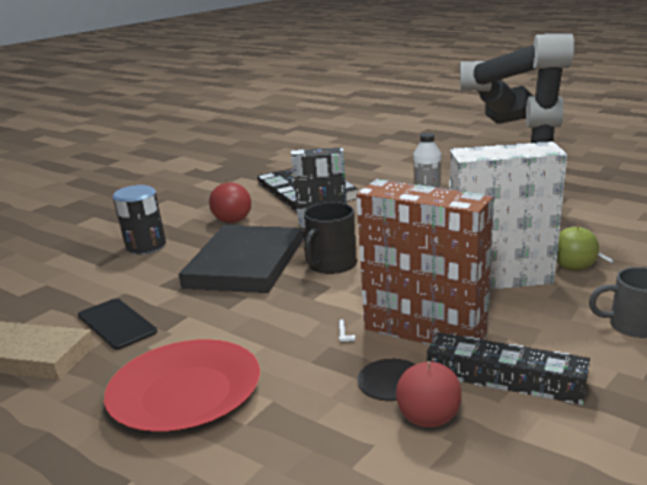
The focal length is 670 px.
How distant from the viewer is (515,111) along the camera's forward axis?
146.8cm

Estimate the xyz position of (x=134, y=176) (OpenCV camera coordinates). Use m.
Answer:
(-0.451, -0.156, 1.697)

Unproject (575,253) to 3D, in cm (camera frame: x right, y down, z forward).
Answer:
(40.6, 1.6, 105.8)

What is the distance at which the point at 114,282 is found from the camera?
1.188m

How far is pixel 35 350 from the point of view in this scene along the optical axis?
0.953 m

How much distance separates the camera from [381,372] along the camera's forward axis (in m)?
0.877

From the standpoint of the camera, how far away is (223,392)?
2.848 feet

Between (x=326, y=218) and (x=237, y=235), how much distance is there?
17.4 cm

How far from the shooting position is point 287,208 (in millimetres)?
1442

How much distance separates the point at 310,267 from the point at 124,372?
38.7 centimetres

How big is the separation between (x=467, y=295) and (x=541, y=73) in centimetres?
54.7

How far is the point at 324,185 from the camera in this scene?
4.066 ft

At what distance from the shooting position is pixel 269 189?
1528mm
